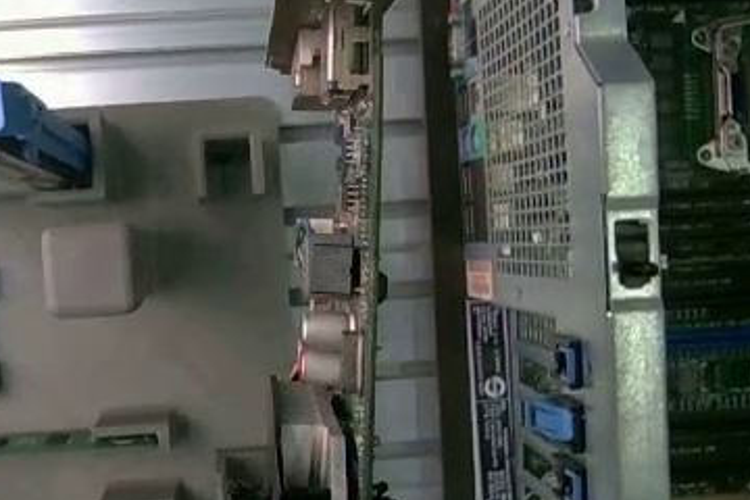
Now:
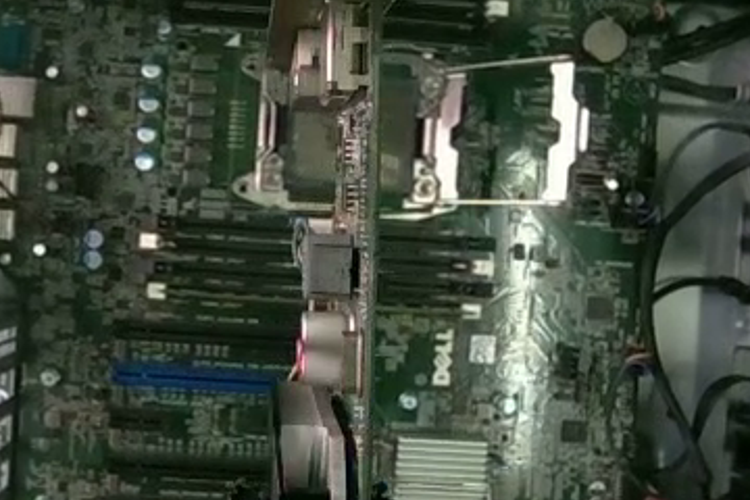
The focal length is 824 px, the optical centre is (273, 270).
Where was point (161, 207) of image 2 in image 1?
hidden
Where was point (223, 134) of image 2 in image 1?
[681, 106]
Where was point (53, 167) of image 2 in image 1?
hidden
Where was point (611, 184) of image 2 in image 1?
out of view
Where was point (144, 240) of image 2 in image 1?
hidden
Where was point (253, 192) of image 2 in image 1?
[715, 159]
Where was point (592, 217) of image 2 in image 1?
out of view
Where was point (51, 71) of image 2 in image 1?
hidden
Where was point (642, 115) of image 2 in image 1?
out of view
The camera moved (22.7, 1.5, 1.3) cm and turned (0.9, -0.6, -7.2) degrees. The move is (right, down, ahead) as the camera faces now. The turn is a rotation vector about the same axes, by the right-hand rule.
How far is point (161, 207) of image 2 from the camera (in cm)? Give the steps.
In image 1: hidden, so can't triangulate
Depth by eye ≈ 37.3 cm
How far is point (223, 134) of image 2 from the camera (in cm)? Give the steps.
In image 1: (681, 106)
Lens distortion: small
With the camera's turn undone = (681, 106) rotated by (-0.9, 0.6, 7.2) degrees = (707, 172)
Parallax in x = 707 - 223 = 484 px
Pixels from centre = 707 - 273 = 434 px
Depth = (focal length × move right - pixels from centre × move ahead) / parallax = (824 × 22.7 - 434 × 1.3) / 484 = (18704.8 - 564.2) / 484 = 18140.6 / 484 = 37.5 cm
